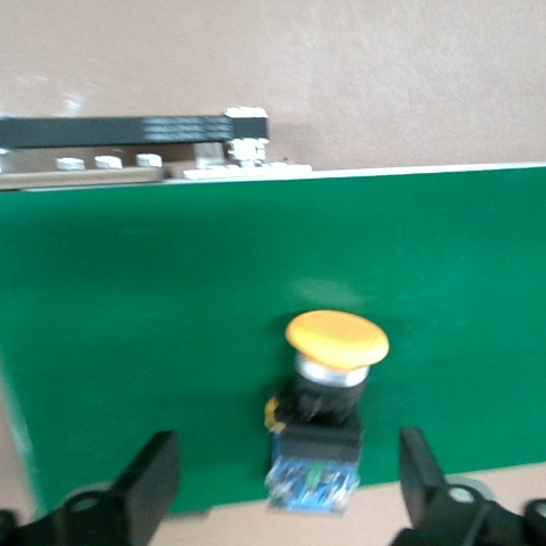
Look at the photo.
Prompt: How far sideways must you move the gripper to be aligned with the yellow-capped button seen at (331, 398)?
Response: Right by 1.6 centimeters.

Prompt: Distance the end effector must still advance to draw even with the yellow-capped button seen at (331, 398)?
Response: 1.4 centimeters.

